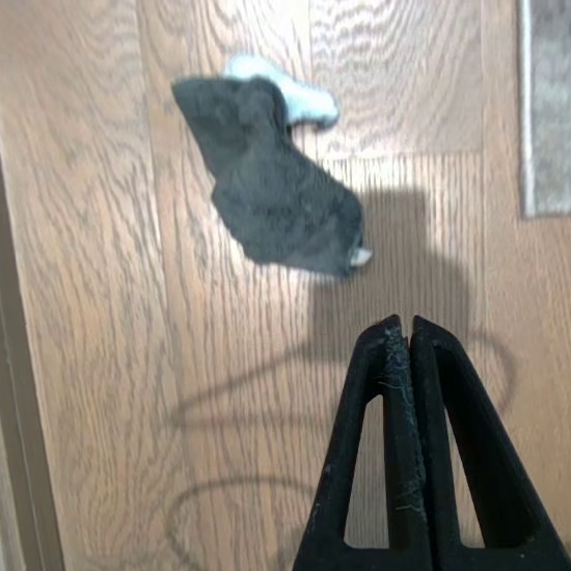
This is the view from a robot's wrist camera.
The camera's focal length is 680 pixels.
Prompt: Width across the crumpled grey cloth, please.
A. 48 millimetres B. 34 millimetres C. 69 millimetres
Response: C.

Prompt: Longest visible extent of the crumpled grey cloth?
A. 365 millimetres B. 249 millimetres C. 171 millimetres
Response: C.

